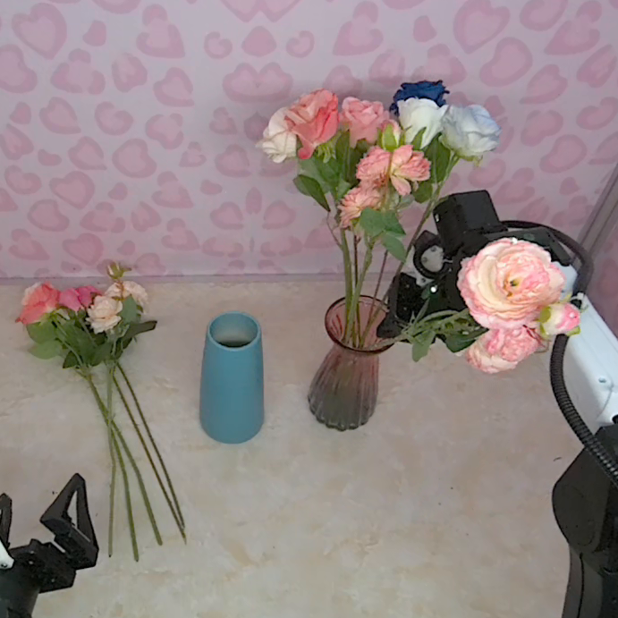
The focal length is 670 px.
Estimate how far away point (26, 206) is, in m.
1.148
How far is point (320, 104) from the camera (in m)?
0.775
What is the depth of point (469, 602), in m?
0.864
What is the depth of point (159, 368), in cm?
112.0
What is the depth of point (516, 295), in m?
0.535
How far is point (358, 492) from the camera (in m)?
0.965
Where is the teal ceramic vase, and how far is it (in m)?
(232, 385), 0.933 m
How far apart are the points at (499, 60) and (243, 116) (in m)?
0.373
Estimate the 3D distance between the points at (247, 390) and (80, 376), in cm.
30.0
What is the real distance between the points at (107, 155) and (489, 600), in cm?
85.0
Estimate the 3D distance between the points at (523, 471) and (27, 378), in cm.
78.2
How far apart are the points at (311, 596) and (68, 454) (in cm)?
40.5
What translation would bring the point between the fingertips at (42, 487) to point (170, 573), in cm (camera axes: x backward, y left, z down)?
-20.5, -11.6, 16.1
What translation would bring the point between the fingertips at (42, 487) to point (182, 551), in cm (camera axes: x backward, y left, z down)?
-22.2, -13.2, 13.6
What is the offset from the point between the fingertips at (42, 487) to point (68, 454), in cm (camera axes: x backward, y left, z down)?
-31.9, 4.5, 2.2
